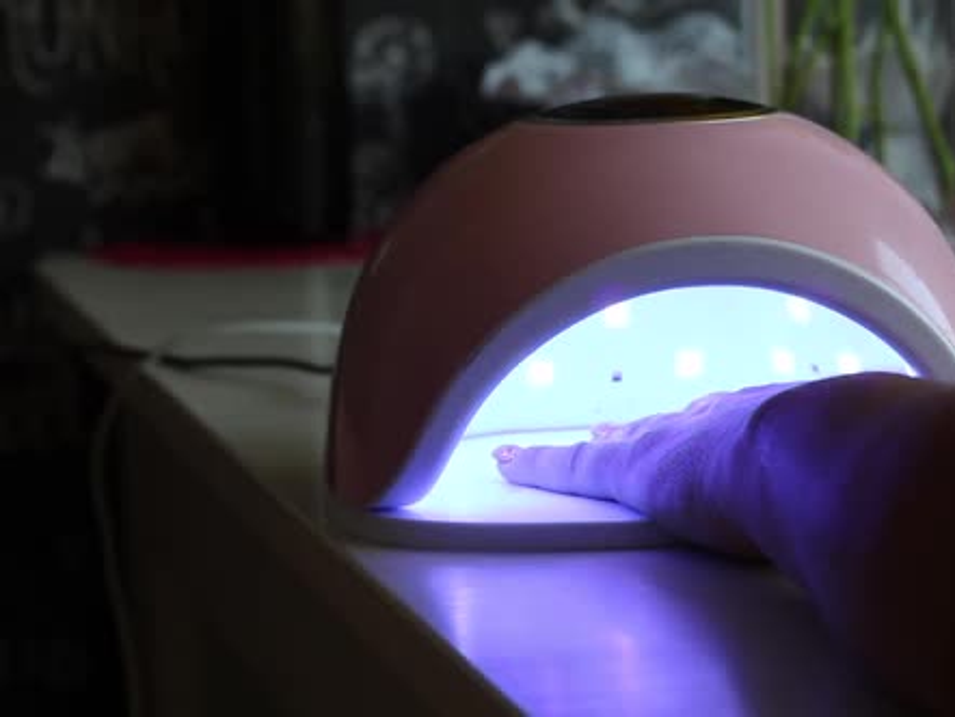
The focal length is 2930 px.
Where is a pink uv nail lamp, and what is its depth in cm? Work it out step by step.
Position in the image: (621, 303)
Edges: (335, 413), (912, 199)
Apparent size = sqrt((912 - 335)^2 + (413 - 199)^2) = 615 px
True size: about 18.5 cm
Depth = focal length * true size / apparent size = 2930 * 18.5 / 615 = 88.1 cm
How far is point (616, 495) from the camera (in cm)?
89.3
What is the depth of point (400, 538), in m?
0.887
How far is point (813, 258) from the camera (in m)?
0.858
